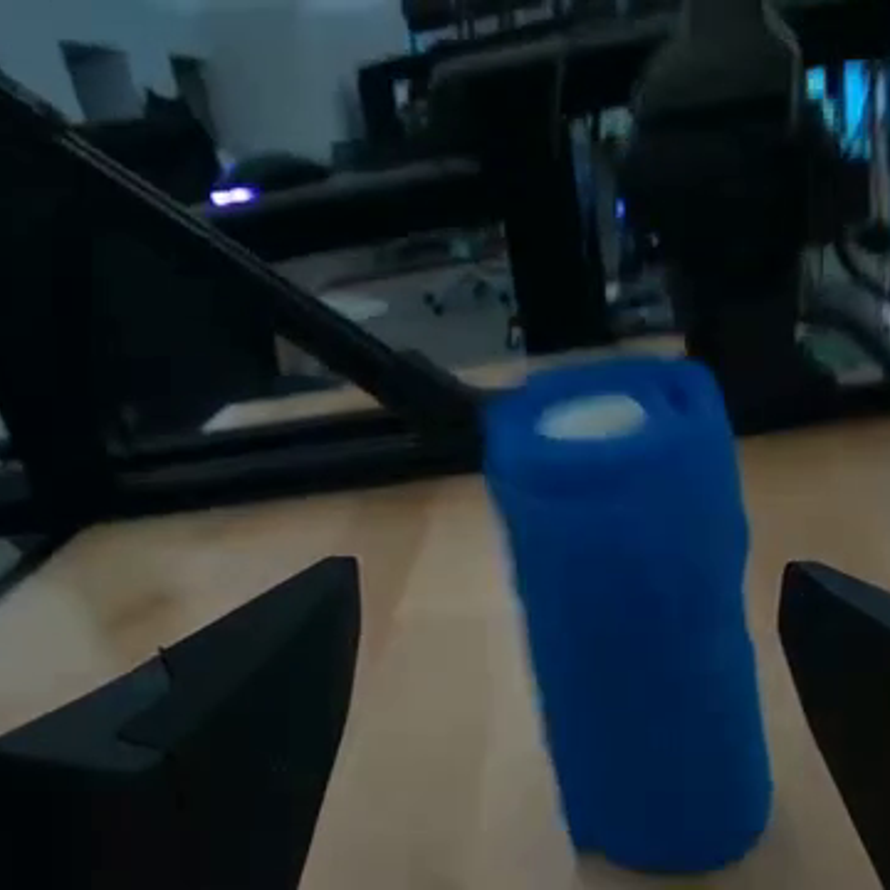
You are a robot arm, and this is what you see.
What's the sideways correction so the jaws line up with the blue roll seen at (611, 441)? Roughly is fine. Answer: Right 1 cm
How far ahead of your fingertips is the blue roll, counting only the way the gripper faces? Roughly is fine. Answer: 4 cm
